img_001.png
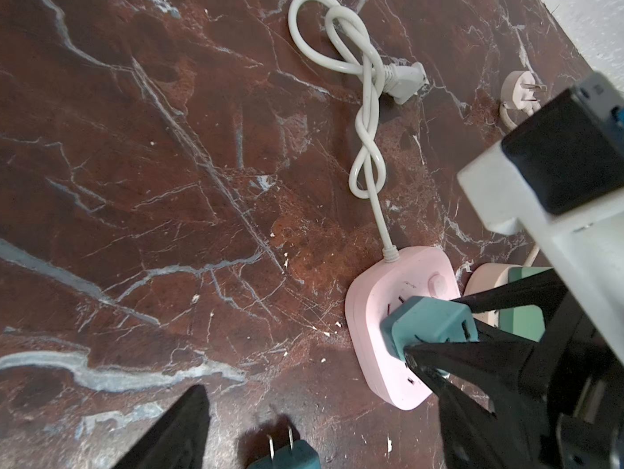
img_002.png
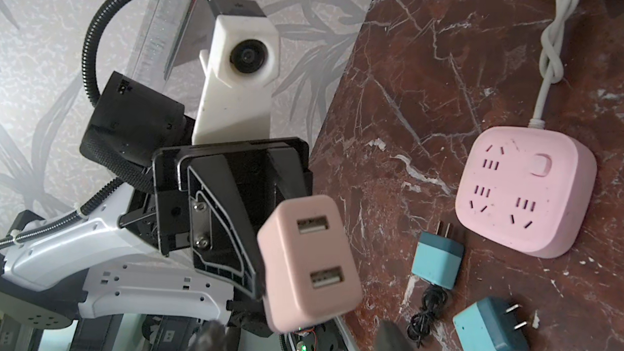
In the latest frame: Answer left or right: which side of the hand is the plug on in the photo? Right
